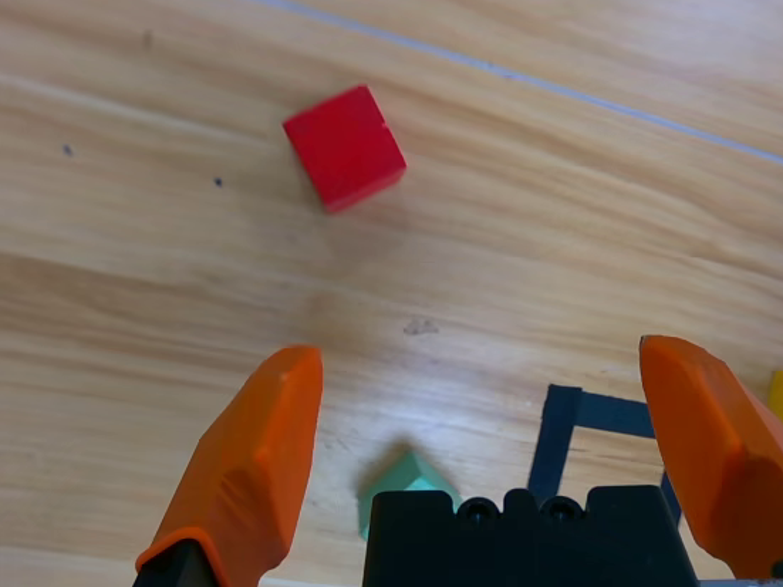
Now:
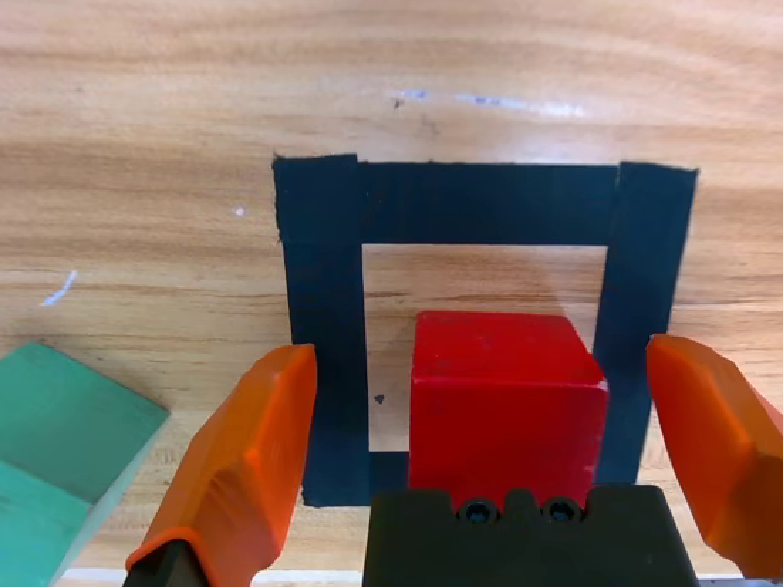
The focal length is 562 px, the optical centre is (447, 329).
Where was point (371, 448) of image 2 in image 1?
hidden
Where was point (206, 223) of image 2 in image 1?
[512, 406]
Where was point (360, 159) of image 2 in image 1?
[583, 390]
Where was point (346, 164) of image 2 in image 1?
[577, 391]
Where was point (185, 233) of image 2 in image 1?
[501, 409]
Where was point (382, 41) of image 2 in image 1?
[603, 348]
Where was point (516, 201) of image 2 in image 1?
[639, 417]
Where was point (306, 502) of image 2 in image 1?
hidden
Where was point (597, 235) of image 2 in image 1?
hidden
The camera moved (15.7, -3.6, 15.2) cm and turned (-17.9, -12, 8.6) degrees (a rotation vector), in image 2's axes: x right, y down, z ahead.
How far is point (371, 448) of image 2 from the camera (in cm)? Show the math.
Same point in image 1: hidden, so can't triangulate
Estimated depth ≈ 16.5 cm
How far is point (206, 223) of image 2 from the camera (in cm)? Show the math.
Same point in image 1: (512, 406)
Lens distortion: small
Corrected for the turn = (512, 406) rotated by (17.9, 12, -8.6) degrees = (636, 208)
Disparity in x = 636 − 206 = 430 px
Pixels from centre = 636 − 447 = 189 px
Depth = (focal length × move right − pixels from centre × move ahead) / disparity = (562 × 15.7 − 189 × 15.2) / 430 = (8823.4 − 2872.8) / 430 = 5950.6 / 430 = 13.8 cm
